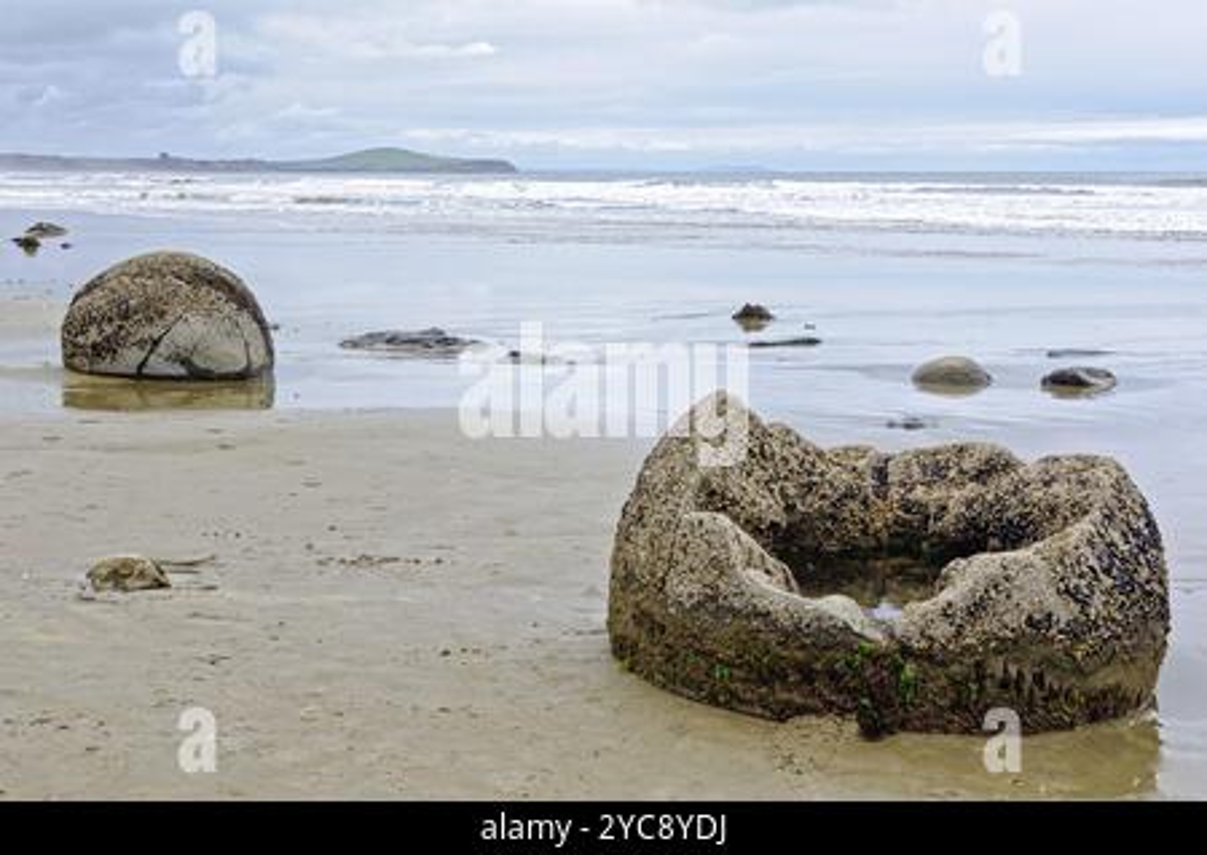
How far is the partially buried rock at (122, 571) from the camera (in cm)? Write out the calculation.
Edges: (85, 574), (168, 574)
Real span ~ 32.3 cm
Apparent span = 168 - 85 = 83 px
Focal length ~ 1710 px
Depth = focal length * real span / apparent span = 1710 * 32.3 / 83 = 665.5 cm
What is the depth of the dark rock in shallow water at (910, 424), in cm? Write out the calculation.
Edges: (885, 423), (935, 424)
Real span ~ 33.0 cm
Apparent span = sqrt((935 - 885)**2 + (424 - 423)**2) = 50 px
Depth = focal length * real span / apparent span = 1710 * 33.0 / 50 = 1128.6 cm
